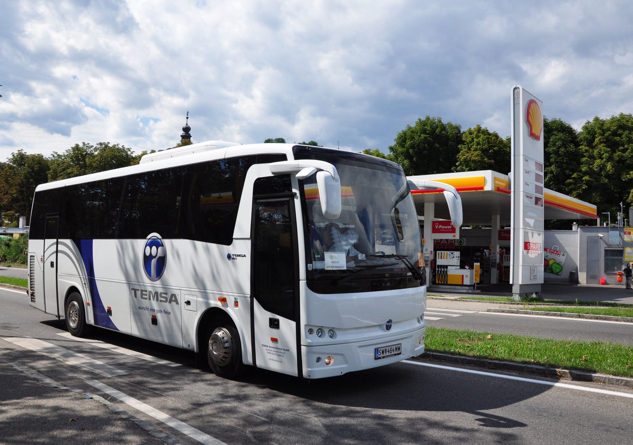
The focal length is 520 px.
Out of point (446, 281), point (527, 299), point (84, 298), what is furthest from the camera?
point (446, 281)

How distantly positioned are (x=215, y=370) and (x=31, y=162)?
70253 millimetres

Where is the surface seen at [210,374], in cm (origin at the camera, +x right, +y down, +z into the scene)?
(-153, 219, 756)

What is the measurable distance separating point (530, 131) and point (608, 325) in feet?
29.5

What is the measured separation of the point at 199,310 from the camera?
7570 millimetres

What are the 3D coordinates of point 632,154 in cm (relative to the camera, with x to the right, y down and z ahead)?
(2601, -561, 4325)

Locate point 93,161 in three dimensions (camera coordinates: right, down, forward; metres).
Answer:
(-23.29, -6.32, 54.72)

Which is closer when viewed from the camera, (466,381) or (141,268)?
(466,381)

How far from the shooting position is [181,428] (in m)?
5.20

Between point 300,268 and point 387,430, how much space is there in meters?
1.99

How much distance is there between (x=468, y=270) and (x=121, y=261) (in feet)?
62.0

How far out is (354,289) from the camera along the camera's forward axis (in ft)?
20.7

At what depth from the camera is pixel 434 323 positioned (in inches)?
537

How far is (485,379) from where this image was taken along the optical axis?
7.45 metres

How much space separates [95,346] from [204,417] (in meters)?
5.13

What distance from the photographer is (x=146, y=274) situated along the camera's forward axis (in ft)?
28.6

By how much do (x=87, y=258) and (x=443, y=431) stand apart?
25.8ft

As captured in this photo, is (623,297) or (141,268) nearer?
(141,268)

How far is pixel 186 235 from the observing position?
790 cm

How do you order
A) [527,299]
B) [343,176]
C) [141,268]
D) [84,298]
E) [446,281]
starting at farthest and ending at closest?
1. [446,281]
2. [527,299]
3. [84,298]
4. [141,268]
5. [343,176]

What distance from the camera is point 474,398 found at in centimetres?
646

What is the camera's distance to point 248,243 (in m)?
6.80

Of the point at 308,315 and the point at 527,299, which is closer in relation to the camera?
the point at 308,315
